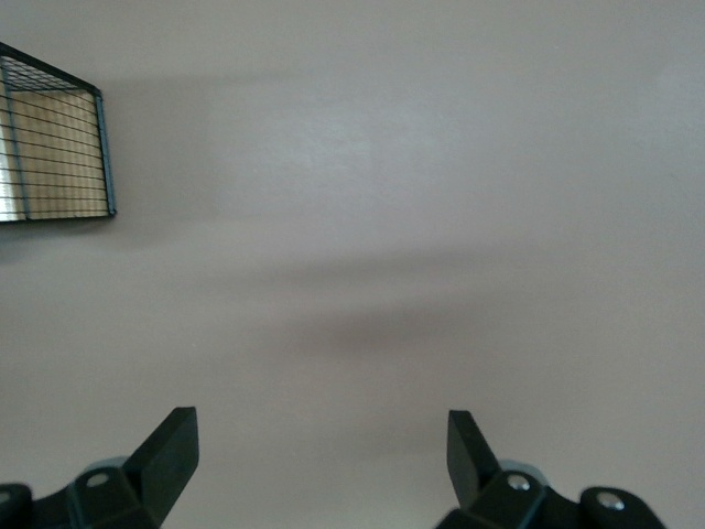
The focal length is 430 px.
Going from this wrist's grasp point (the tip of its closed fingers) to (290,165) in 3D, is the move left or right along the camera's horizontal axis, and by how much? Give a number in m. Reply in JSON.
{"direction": "left", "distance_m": 0.071}

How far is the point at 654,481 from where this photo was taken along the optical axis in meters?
0.60

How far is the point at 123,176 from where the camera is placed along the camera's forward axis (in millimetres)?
537

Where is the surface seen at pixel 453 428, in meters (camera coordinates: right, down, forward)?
(0.032, 0.052, 0.137)

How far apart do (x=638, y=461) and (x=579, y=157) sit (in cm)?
43.6

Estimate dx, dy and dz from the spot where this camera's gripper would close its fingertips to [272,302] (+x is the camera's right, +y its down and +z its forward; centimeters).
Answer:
(-9.8, -1.2, 39.9)

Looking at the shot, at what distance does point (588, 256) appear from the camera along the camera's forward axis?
1.818 ft

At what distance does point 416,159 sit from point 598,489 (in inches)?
18.58

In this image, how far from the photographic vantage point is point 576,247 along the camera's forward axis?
0.55 meters

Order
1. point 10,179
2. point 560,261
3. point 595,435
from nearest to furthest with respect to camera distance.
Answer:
point 10,179, point 560,261, point 595,435

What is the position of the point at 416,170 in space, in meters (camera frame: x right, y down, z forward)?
(0.077, -0.121, 0.537)

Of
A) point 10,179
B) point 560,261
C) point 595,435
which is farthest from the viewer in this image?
point 595,435

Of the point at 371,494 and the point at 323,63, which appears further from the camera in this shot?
the point at 371,494

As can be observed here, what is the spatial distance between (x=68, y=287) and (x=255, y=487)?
37.6 cm

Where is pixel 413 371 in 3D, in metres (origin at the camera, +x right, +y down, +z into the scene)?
(0.079, 0.143, 0.578)

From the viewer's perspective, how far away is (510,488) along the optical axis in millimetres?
102

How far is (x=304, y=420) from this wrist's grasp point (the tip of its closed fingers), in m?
0.46

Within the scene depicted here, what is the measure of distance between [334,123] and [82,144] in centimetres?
29.9

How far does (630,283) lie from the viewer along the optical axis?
56.0 cm

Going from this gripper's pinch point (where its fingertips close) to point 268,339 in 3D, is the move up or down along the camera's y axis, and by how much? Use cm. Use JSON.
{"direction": "down", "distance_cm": 3.9}

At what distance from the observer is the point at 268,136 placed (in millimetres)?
530

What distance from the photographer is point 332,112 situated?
0.53 meters

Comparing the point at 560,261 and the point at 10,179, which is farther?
the point at 560,261

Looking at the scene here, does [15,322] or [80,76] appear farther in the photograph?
[15,322]

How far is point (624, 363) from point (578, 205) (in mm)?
227

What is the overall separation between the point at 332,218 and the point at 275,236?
0.08 m

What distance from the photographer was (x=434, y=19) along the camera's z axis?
50.9cm
